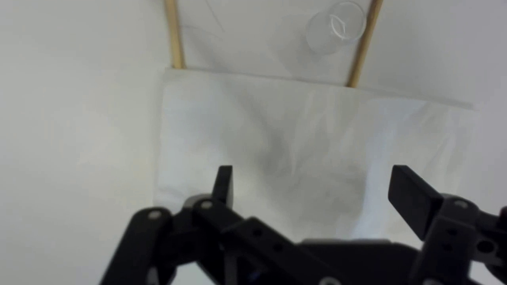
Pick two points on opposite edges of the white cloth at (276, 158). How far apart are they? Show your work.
Real span ≈ 21.3 cm
Endpoints: (160, 145), (459, 180)
Span in pixels = √((459 - 160)² + (180 - 145)²) = 301 px
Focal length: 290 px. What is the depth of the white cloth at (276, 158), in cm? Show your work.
Distance from the camera = focal length · real span / span in pixels = 290 · 21.3 / 301 = 20.5 cm
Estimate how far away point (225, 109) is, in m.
0.18
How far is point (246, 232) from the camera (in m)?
0.09
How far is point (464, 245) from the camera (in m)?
0.09
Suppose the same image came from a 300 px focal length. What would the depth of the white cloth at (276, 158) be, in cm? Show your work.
Distance from the camera = focal length · real span / span in pixels = 300 · 21.3 / 301 = 21.2 cm
